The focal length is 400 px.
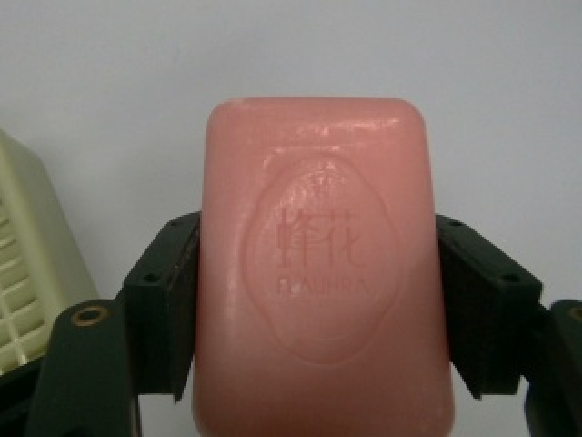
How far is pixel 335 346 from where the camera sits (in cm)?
7.7

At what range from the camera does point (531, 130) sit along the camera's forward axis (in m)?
0.193

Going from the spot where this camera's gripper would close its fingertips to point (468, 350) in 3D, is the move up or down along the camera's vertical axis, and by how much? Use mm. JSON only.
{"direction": "down", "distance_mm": 18}

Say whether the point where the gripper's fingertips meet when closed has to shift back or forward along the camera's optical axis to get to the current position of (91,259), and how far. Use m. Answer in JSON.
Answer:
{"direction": "forward", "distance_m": 0.046}

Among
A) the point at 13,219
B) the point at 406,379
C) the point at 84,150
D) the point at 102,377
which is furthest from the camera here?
the point at 84,150

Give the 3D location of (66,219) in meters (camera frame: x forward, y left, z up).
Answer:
(0.166, 0.098, 0.000)

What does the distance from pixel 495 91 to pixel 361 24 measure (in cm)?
7.6

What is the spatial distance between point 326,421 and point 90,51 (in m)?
0.205

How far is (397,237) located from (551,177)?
0.143 metres

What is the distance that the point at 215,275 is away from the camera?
0.080 m

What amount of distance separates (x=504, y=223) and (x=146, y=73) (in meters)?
0.182

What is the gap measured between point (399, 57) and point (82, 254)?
0.178m

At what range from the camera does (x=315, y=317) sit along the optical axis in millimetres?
77

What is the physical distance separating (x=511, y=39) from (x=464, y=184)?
3.65 inches

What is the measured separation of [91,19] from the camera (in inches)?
8.01

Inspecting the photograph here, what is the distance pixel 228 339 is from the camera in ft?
0.251

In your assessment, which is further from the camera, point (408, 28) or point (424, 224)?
point (408, 28)

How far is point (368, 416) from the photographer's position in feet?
0.246

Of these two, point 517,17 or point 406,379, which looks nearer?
point 406,379

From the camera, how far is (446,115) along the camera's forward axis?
0.635 ft

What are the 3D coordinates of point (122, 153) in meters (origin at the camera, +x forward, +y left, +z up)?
(0.178, 0.078, 0.030)

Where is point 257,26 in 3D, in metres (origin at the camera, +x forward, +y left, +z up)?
(0.207, 0.018, 0.101)

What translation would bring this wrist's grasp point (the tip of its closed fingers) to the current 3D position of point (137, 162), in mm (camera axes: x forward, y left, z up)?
(63, 73, 33)

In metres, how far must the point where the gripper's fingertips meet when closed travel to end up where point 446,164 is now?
0.103

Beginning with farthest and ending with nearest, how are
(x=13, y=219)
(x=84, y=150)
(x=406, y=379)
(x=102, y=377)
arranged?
(x=84, y=150)
(x=13, y=219)
(x=406, y=379)
(x=102, y=377)

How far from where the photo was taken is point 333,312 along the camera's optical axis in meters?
0.078

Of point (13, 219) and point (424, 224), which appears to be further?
point (13, 219)
